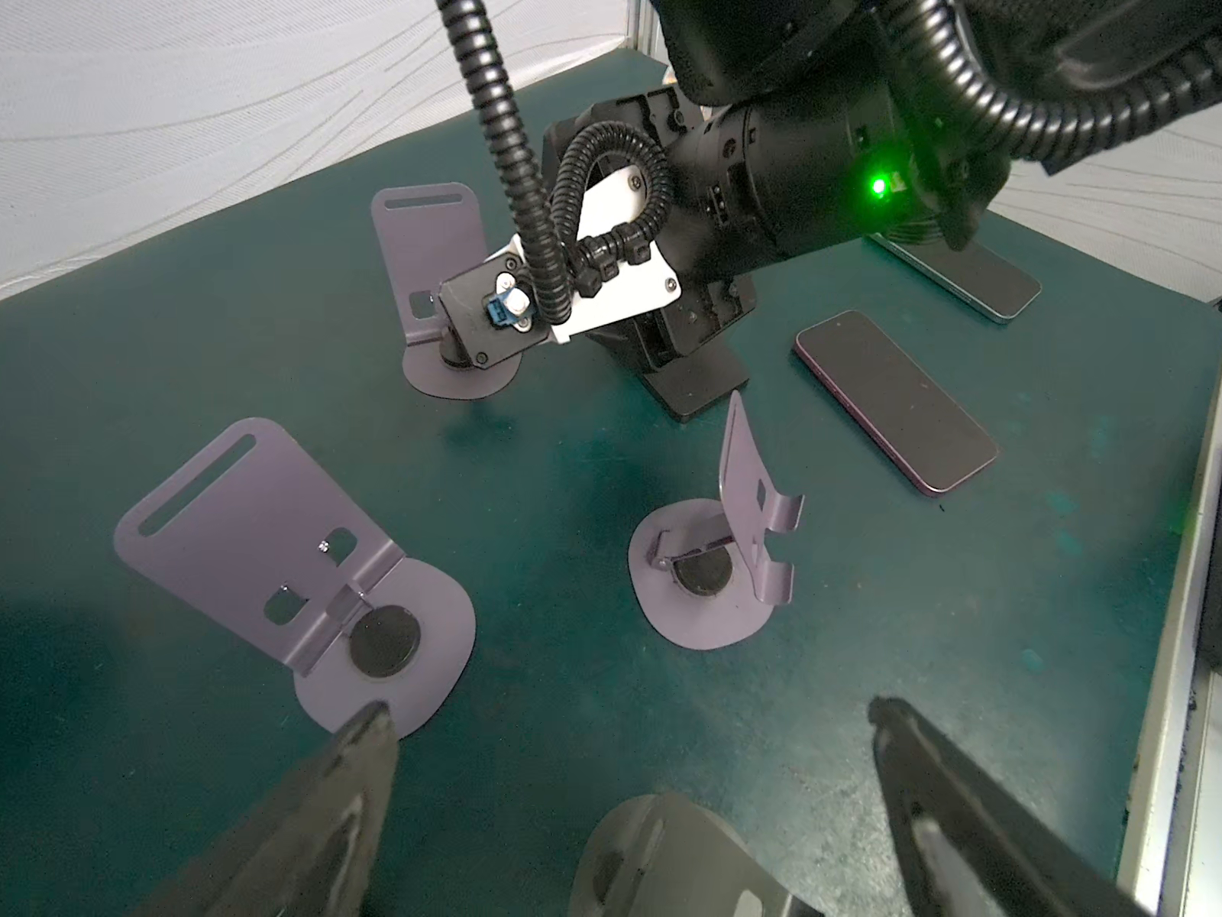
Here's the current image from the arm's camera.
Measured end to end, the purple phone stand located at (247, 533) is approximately 14.9 cm.
